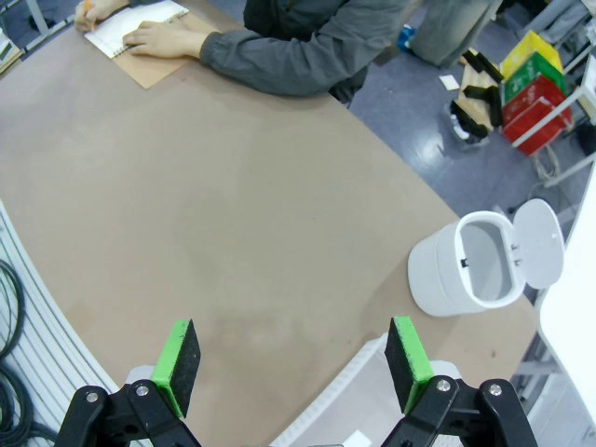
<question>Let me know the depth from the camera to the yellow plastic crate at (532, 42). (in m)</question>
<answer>1.727</answer>
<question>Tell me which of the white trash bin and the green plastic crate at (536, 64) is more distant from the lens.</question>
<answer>green plastic crate</answer>
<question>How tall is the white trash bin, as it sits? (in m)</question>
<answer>0.224</answer>
